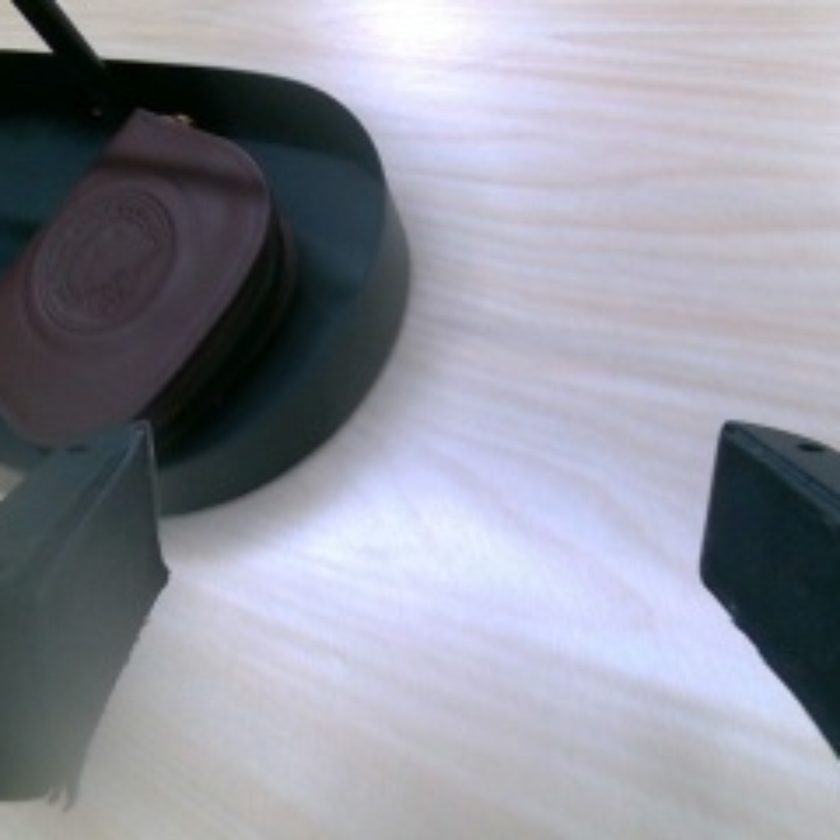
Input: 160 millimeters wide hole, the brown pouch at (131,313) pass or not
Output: yes
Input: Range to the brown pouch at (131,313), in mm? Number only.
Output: 220
